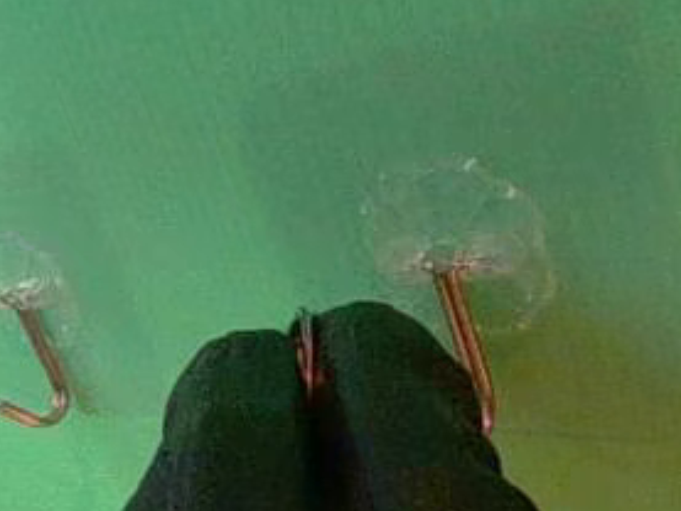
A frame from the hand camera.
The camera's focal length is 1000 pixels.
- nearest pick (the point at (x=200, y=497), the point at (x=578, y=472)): The point at (x=200, y=497).
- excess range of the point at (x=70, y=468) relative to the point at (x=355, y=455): 12.1 cm.
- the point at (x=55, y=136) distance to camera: 15.1 cm.
